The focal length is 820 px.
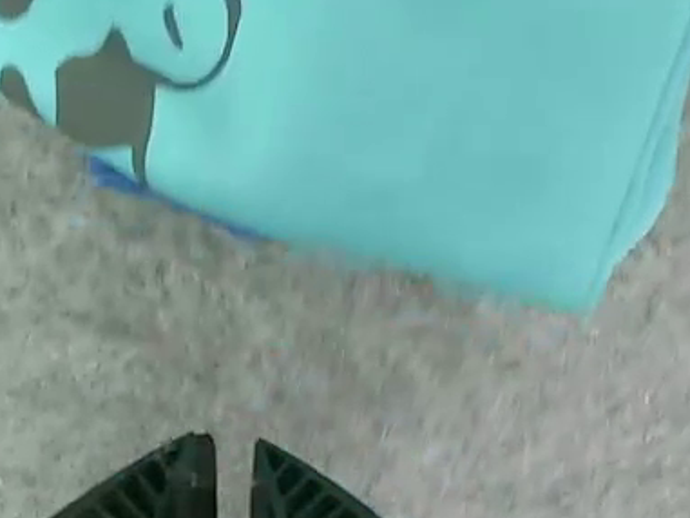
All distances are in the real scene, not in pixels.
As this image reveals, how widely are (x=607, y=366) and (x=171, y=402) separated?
131mm

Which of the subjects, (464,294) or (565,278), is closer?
(565,278)

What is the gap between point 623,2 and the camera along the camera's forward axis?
0.516 ft

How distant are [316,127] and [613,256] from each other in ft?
0.204

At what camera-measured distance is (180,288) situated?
232 mm

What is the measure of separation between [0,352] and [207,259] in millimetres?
66

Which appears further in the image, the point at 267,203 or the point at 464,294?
the point at 464,294

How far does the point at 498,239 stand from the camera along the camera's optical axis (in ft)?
0.552

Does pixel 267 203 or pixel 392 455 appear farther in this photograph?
pixel 392 455

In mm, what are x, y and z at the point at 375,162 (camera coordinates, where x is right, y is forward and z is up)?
(6, 167, 19)

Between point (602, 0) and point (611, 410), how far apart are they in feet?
0.461

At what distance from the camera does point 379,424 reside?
0.812 ft

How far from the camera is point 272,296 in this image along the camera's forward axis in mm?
236

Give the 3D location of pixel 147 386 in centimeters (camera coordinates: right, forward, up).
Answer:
(-5.8, 23.6, -3.8)

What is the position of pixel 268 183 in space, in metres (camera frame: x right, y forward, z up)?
(-0.015, 0.168, 0.015)

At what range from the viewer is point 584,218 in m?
0.165

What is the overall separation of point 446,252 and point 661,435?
0.429 feet

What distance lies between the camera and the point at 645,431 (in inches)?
10.27

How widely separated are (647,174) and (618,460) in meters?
0.128

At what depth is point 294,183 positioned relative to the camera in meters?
0.168

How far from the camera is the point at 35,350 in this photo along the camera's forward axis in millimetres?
229
